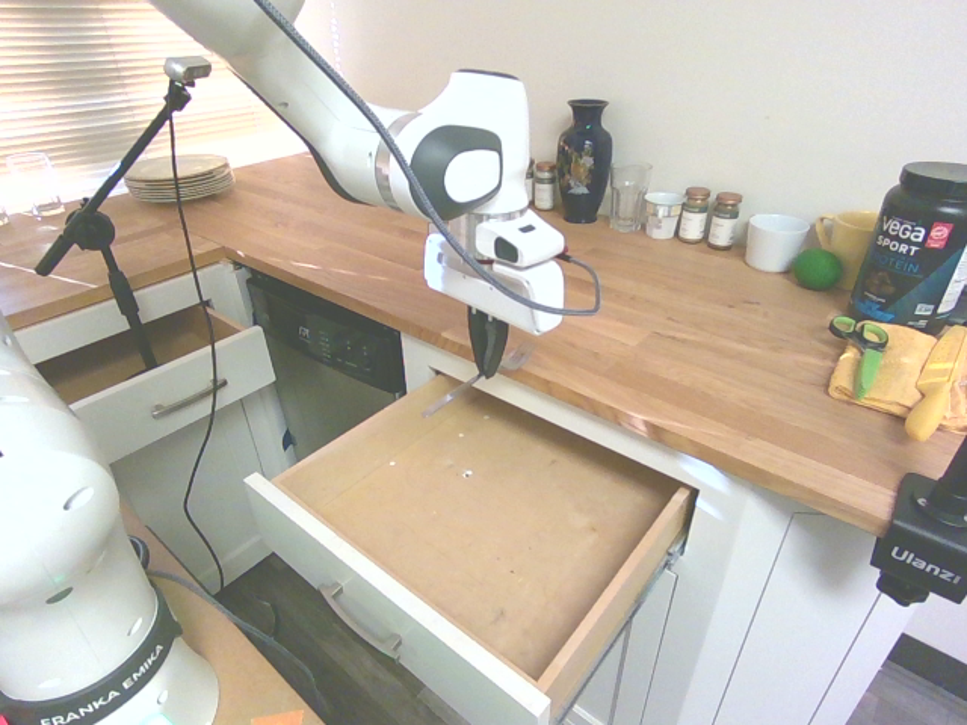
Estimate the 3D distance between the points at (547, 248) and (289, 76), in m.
0.28
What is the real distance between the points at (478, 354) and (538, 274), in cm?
16.5
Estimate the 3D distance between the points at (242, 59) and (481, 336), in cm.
38.9
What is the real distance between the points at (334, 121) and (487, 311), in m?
0.26
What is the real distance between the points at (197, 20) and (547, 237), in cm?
35.9
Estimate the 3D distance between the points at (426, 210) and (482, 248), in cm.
10.3
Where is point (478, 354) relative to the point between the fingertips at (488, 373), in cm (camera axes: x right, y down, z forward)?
-1.3, -2.5, -1.8
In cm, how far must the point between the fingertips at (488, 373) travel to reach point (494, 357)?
3.6
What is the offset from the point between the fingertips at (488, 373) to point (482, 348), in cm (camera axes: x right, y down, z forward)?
-0.8, -3.2, -2.6
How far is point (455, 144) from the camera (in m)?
0.51
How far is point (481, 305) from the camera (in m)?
0.68
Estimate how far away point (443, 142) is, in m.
0.51
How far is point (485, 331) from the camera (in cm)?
70.8
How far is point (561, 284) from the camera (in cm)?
62.6
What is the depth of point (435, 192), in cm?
51.6
